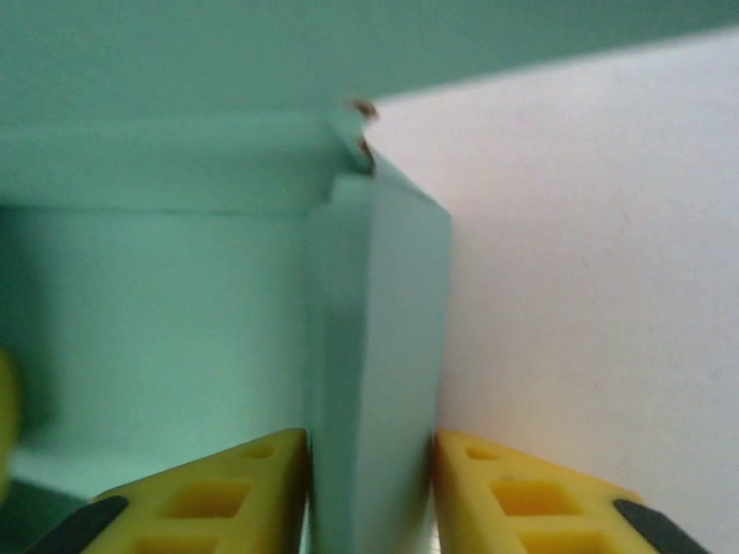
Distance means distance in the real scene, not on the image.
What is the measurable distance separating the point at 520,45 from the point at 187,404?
10.6 cm

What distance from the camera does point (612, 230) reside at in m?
0.081

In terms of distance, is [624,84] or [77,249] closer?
[624,84]

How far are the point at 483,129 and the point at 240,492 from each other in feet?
0.250

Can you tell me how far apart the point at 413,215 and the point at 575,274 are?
33 millimetres

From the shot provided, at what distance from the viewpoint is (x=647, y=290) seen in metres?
0.079

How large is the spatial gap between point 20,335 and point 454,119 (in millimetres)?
132

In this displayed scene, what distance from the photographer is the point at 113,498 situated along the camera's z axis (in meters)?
0.063

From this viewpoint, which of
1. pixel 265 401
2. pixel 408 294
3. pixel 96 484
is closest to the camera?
pixel 408 294

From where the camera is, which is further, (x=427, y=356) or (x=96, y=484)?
(x=96, y=484)

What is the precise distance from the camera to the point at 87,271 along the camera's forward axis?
11.7cm

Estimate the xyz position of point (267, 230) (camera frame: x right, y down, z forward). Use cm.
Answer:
(-2.3, -1.0, 9.9)

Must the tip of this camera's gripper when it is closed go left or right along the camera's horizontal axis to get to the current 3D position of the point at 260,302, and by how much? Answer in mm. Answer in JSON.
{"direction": "left", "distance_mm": 26}

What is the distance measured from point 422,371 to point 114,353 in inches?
3.25

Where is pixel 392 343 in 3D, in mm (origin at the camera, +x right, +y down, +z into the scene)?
(3, 11, 73)

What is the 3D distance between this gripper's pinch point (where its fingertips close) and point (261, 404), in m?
0.028

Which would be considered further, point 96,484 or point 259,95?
point 96,484

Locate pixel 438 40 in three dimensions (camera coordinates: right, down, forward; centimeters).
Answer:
(1.2, -4.4, 8.3)

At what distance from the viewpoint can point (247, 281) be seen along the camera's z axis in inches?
3.99

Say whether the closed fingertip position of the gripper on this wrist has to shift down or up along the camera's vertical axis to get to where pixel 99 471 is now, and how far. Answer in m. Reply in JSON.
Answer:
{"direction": "down", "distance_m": 0.020}

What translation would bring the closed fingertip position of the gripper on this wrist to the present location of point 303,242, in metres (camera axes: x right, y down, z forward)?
(-0.016, -0.043, 0.003)

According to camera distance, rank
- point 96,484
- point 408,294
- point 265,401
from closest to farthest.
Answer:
point 408,294 → point 265,401 → point 96,484

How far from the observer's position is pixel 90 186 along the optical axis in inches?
4.30

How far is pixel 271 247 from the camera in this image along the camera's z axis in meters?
0.099

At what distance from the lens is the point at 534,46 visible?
8.1 centimetres

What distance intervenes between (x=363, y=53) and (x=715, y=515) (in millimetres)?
105

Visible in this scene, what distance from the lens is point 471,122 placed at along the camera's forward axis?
3.43 inches
